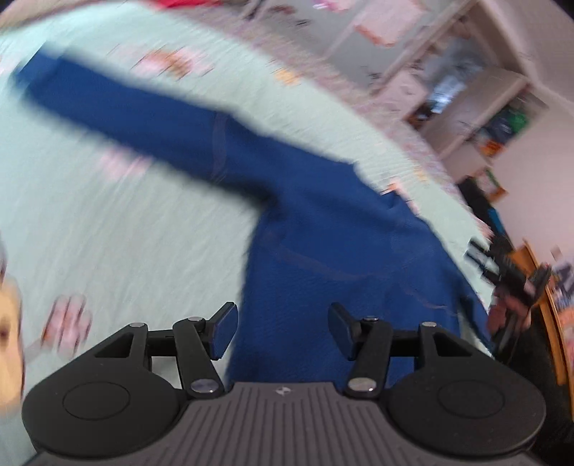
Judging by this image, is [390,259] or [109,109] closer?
[109,109]

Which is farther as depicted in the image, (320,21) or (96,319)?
(320,21)

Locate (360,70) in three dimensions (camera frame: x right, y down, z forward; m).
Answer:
(0.722, -1.613, 2.049)

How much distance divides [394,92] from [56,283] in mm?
2794

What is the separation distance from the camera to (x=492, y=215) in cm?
187.5

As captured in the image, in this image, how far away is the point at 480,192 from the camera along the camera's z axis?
6.094ft

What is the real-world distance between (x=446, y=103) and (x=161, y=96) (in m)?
3.701

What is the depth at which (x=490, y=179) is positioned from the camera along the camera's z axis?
2.040 metres

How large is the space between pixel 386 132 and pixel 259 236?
99.1cm

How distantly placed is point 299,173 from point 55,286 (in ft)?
1.146

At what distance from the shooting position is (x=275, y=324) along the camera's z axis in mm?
232

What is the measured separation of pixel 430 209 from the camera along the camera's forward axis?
0.734 m

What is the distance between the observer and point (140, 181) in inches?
9.22

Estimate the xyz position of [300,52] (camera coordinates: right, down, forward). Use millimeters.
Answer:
(91, -970, 1107)

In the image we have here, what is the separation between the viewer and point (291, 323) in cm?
24.2

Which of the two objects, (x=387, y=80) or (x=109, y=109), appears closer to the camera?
(x=109, y=109)

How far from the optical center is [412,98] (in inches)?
84.81
